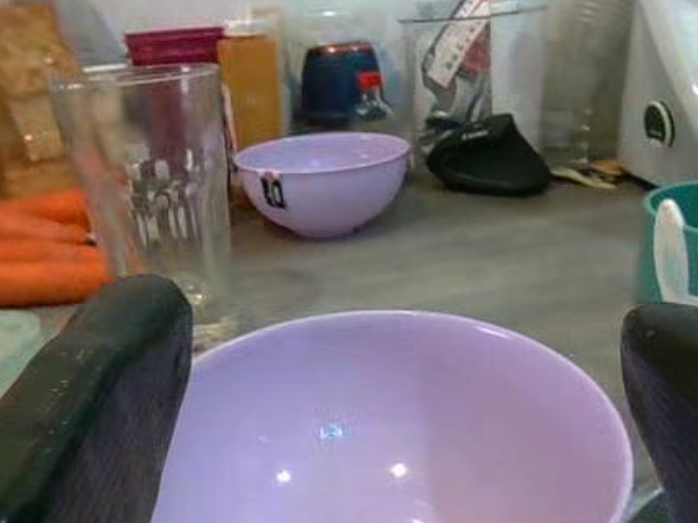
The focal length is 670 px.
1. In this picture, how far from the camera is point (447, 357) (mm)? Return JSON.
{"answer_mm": 234}
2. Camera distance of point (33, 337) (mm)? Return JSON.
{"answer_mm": 299}
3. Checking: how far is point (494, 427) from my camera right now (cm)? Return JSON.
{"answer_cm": 21.5}
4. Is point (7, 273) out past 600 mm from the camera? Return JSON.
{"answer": false}
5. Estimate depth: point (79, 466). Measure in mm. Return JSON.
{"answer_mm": 62}
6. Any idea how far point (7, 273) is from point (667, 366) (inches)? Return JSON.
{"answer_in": 16.9}
